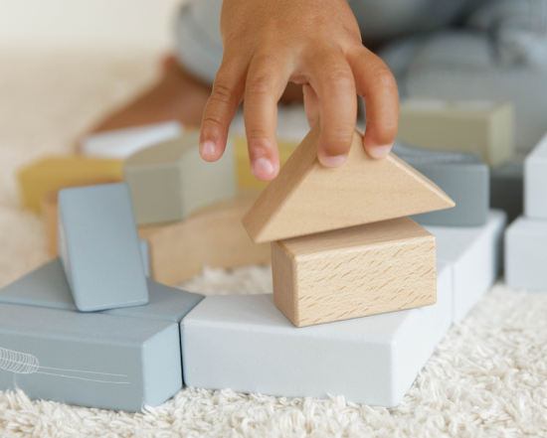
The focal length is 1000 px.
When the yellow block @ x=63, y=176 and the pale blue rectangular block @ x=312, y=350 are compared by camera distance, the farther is the yellow block.
